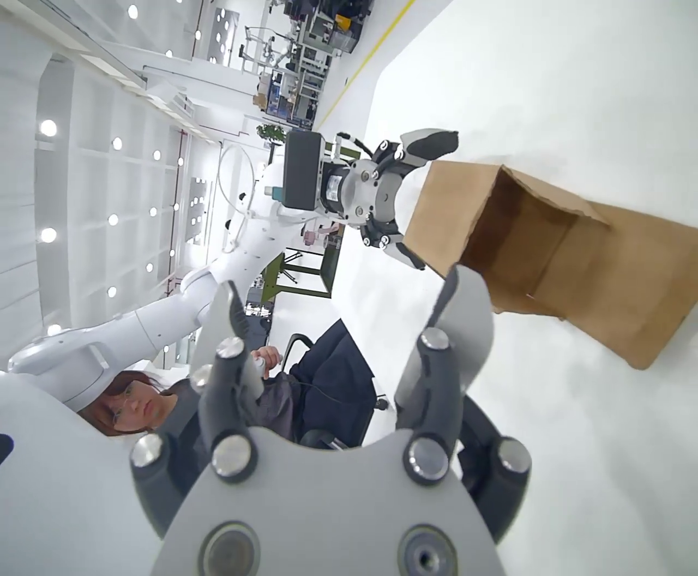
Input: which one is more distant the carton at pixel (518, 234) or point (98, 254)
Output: Point (98, 254) is deeper.
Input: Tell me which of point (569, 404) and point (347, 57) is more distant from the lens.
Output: Point (347, 57) is the more distant one.
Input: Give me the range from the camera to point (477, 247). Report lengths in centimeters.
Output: Maybe 23.6 cm.
